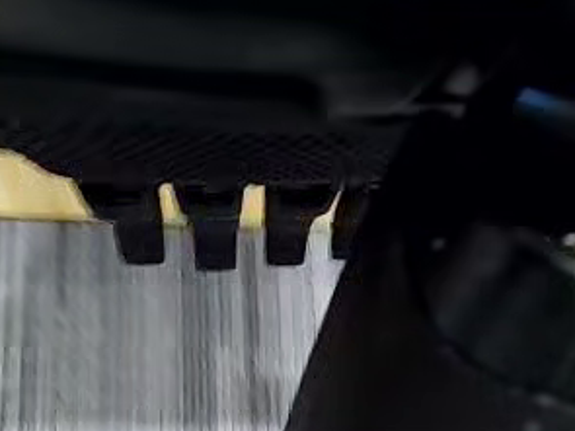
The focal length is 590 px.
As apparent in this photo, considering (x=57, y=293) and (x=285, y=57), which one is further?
(x=57, y=293)

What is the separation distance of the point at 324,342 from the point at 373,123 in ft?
0.080

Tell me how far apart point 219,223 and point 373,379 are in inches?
3.97

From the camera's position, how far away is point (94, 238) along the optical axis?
0.658 metres

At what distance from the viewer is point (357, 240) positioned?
6.5 centimetres

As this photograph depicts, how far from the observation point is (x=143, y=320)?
63.2 cm

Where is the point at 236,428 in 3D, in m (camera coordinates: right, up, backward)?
(-0.054, -0.228, -0.603)

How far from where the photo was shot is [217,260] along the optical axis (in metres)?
0.179

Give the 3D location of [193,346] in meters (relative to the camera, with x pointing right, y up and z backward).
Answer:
(-0.102, -0.143, -0.631)

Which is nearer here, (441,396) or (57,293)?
(441,396)

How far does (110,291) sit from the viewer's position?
2.092ft

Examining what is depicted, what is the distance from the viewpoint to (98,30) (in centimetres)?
5.6

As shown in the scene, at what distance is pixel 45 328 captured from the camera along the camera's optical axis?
1.987 feet

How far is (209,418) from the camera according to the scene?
60.1 centimetres

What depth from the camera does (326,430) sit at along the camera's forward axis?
2.51 inches

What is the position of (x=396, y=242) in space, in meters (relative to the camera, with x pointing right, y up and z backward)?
(0.011, -0.003, -0.058)

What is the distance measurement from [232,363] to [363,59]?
60.5 centimetres

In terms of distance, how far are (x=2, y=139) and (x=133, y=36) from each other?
2.8 cm

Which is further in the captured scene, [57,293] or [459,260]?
[57,293]

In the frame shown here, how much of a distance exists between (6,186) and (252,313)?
28.1 centimetres

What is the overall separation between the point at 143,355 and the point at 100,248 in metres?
0.130
